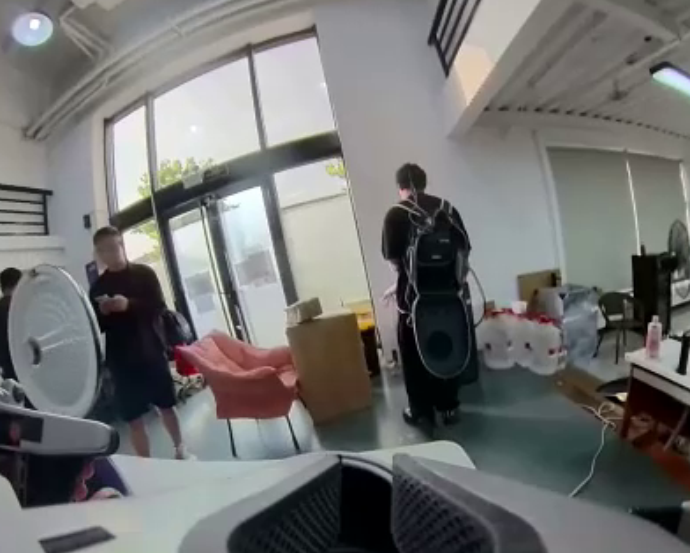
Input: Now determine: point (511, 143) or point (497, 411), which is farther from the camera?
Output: point (511, 143)
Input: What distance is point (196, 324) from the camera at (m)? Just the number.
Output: 3.38
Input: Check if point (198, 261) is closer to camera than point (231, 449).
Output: no
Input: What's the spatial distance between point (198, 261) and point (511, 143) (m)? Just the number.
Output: 4.06
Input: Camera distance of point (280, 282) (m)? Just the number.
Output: 3.25
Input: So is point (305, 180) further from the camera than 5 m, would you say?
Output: no
